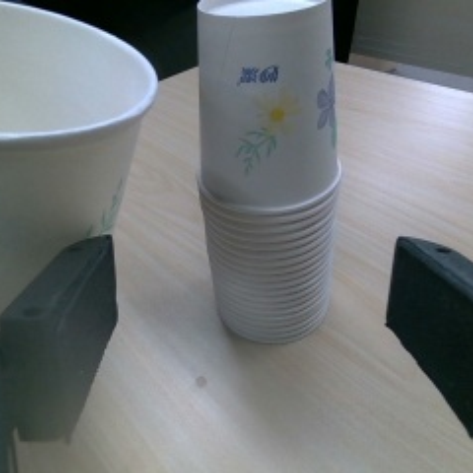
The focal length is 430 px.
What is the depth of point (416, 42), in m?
1.425
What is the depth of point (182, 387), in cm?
24.1
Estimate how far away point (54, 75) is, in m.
0.145
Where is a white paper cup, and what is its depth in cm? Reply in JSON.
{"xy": [265, 40], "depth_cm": 15.6}
